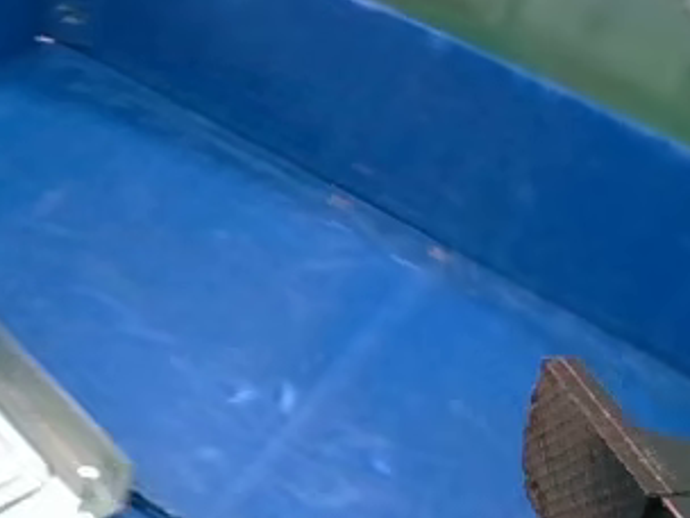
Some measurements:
Q: Which one is deeper in the image, the surface at (209, 44) or the surface at (171, 328)?
A: surface at (209, 44)
Q: As seen in the photo, which lies farther from the camera: the surface at (162, 491) or the surface at (191, 278)?
A: surface at (191, 278)
Q: I want to know how far the surface at (153, 5) is from the camera. Use centimetres. Just the number.
A: 51.1
Q: Is the surface at (595, 437) less than 9.6 centimetres away from where the picture was taken? Yes or no?
A: no
Q: What is the distance between the camera and the surface at (598, 37) (centimetres)? Just the number.
A: 430.4
Q: What's the distance between the surface at (171, 328) and the surface at (191, 278) (centimetres)? Just the number.
A: 3.6
